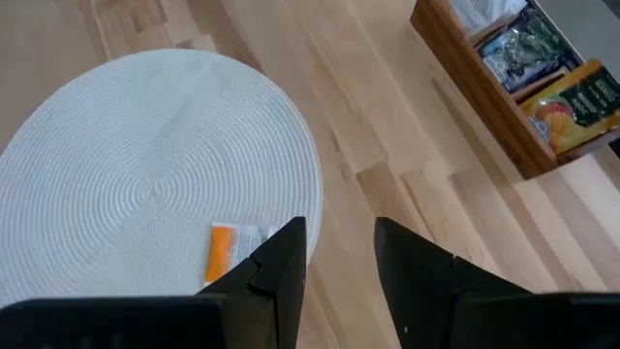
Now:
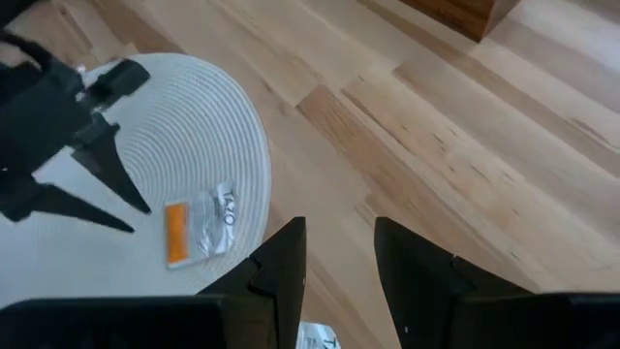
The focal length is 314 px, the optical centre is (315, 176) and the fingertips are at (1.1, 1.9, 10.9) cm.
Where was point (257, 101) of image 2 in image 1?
[322, 152]
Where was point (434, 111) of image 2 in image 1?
[472, 227]
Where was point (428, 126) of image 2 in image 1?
[463, 239]
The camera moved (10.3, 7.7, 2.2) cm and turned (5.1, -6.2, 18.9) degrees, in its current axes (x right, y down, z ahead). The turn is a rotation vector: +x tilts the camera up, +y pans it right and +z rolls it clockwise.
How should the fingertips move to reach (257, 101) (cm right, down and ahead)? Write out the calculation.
Match in image 1: (322, 152)
Lens distortion: small
Corrected for the turn = (322, 152) rotated by (-5.1, 6.2, -18.9) degrees = (352, 173)
Parallax in x = 352 − 257 = 95 px
Pixels from centre = 352 − 315 = 37 px
Depth = (focal length × move right − pixels from centre × move ahead) / parallax = (314 × 10.3 − 37 × 2.2) / 95 = (3234.2 − 81.4) / 95 = 3152.8 / 95 = 33.2 cm
Right of the camera = (x − centre x) × depth / focal length = (257 − 315) × 33.2 / 314 = -6.1 cm
Down from the camera = (y − centre y) × depth / focal length = (101 − 176) × 33.2 / 314 = -7.9 cm
Offset = (right, down, depth) − fingertips = (-6.1, -7.9, 33.2) − (1.1, 1.9, 10.9) = (-7.2, -9.8, 22.3) cm
Between the fingers? no
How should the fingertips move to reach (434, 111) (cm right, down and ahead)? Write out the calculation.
Match in image 1: (472, 227)
Lens distortion: small
Corrected for the turn = (472, 227) rotated by (-5.1, 6.2, -18.9) degrees = (532, 196)
Parallax in x = 532 − 434 = 98 px
Pixels from centre = 532 − 315 = 217 px
Depth = (focal length × move right − pixels from centre × move ahead) / parallax = (314 × 10.3 − 217 × 2.2) / 98 = (3234.2 − 477.4) / 98 = 2756.8 / 98 = 28.1 cm
Right of the camera = (x − centre x) × depth / focal length = (434 − 315) × 28.1 / 314 = 10.6 cm
Down from the camera = (y − centre y) × depth / focal length = (111 − 176) × 28.1 / 314 = -5.8 cm
Offset = (right, down, depth) − fingertips = (10.6, -5.8, 28.1) − (1.1, 1.9, 10.9) = (9.5, -7.7, 17.2) cm
Between the fingers? no
